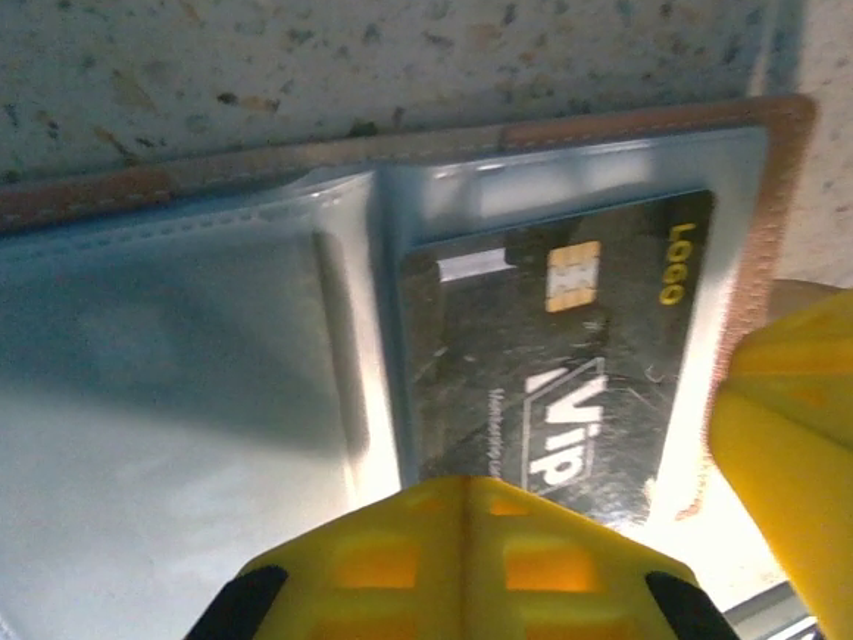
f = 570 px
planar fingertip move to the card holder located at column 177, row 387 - Left by 3.6 centimeters; up by 3.1 centimeters
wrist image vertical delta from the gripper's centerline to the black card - Up by 1.9 centimeters
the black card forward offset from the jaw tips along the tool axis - 1.5 centimeters
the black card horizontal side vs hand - Right
